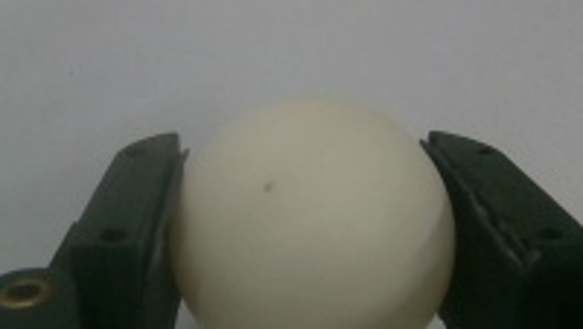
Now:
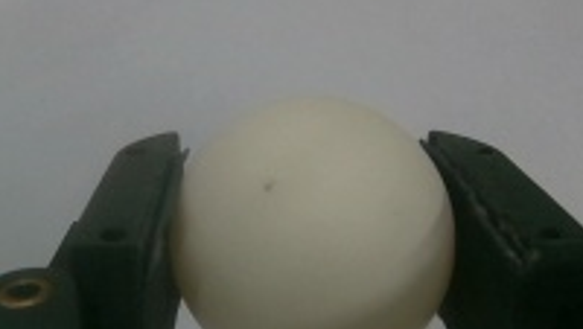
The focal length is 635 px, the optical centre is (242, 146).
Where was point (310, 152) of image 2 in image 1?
moved
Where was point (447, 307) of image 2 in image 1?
on the gripper
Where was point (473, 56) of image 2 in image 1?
[405, 12]
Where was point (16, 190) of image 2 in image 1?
out of view
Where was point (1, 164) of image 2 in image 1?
out of view
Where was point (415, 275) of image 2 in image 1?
on the gripper
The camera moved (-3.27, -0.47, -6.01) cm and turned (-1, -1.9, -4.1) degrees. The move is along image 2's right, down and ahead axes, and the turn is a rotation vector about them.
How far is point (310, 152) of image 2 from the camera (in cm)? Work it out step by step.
In image 1: it moved, so can't triangulate
Depth by eye ~ 7.3 cm
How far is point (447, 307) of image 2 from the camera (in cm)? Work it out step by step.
In image 1: it moves with the camera, so can't triangulate
Depth by eye ~ 7.9 cm
